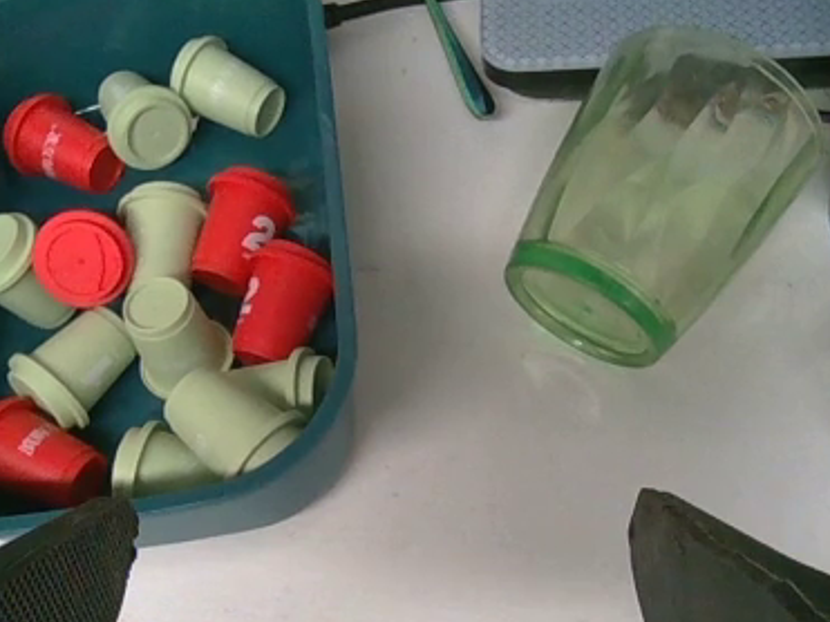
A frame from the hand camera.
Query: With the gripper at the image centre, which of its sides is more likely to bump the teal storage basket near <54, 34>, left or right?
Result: Left.
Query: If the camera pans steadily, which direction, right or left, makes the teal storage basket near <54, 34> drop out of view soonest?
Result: Right.
